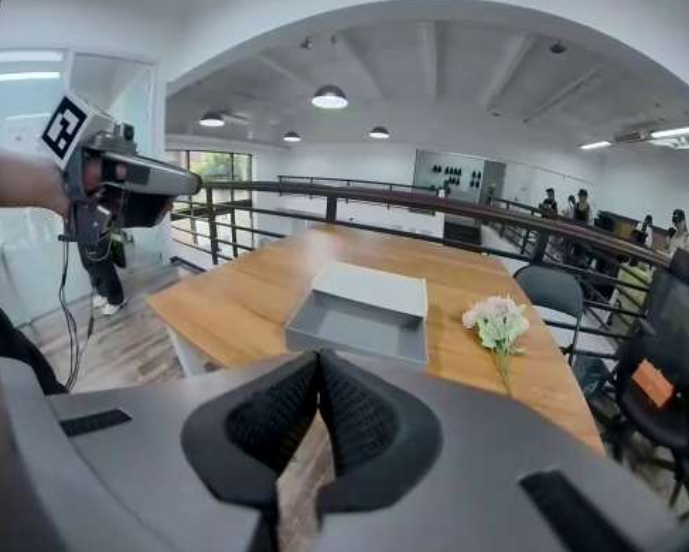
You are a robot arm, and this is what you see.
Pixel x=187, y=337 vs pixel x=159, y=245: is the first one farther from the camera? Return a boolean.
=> false
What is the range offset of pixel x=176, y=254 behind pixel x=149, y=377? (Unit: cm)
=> approx. 135 centimeters
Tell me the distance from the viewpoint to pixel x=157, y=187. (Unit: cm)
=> approx. 16 centimeters
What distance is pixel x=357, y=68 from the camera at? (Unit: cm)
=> approx. 367 centimeters
